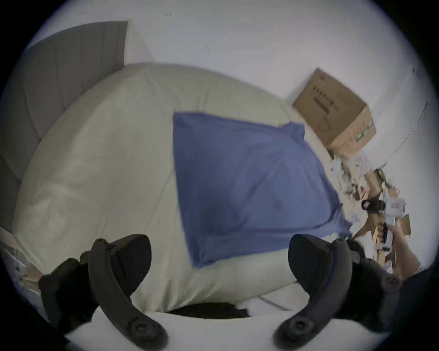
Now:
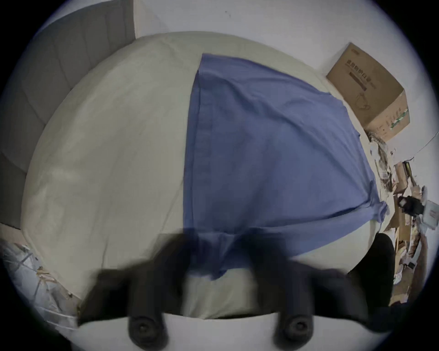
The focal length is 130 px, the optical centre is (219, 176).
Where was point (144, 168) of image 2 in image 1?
[130, 192]
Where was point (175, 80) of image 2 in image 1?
[152, 125]
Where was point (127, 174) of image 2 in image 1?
[119, 194]
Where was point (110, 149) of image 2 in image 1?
[106, 176]
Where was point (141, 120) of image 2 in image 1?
[128, 157]
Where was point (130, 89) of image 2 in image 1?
[119, 129]
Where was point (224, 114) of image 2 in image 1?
[184, 155]
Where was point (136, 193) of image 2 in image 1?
[125, 207]
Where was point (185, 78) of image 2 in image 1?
[159, 123]
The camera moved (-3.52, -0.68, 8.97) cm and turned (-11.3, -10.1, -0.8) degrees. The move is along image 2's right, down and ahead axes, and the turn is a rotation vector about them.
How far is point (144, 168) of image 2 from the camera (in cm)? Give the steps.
In image 1: (130, 192)
Lens distortion: too large to triangulate
Depth ≈ 13.6 cm
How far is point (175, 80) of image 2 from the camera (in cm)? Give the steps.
In image 1: (152, 125)
Lens distortion: too large to triangulate
Depth ≈ 19.9 cm
